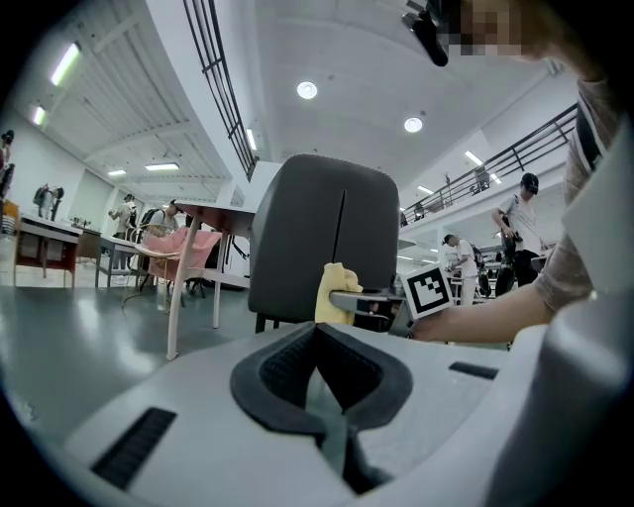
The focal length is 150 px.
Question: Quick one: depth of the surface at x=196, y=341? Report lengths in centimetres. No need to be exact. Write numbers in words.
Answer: sixty-nine centimetres

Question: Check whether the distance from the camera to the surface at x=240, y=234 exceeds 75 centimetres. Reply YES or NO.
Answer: YES

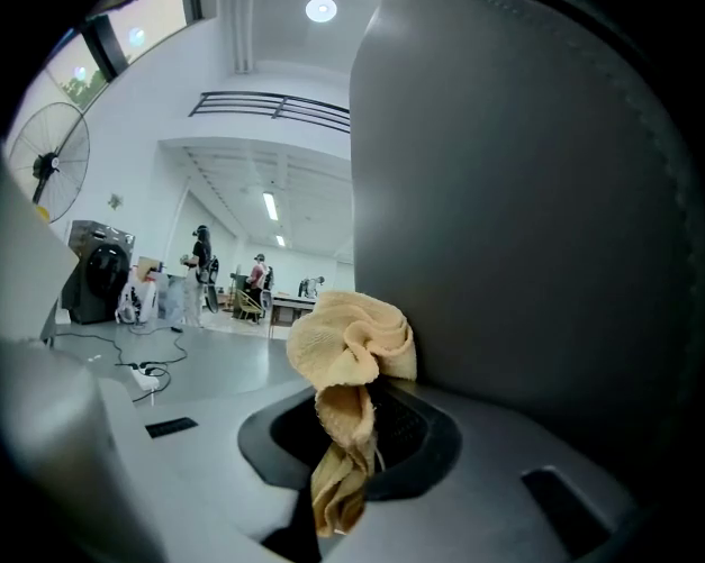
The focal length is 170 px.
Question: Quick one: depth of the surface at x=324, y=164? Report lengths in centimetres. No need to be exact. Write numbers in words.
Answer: two hundred forty-three centimetres

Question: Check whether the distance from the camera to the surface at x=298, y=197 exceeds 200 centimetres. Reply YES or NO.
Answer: YES

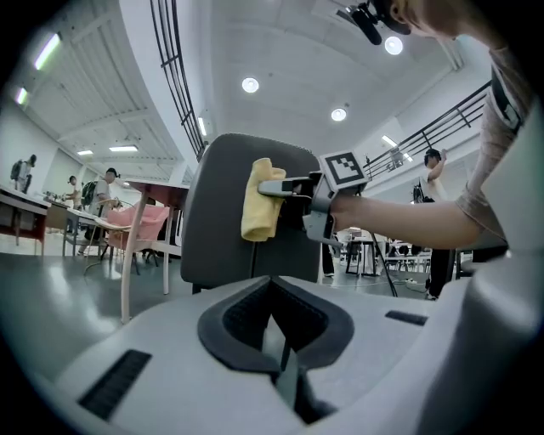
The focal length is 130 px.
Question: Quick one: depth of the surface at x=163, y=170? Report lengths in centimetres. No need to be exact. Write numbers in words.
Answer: three hundred thirty-eight centimetres

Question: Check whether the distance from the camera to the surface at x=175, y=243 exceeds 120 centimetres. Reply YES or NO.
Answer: YES

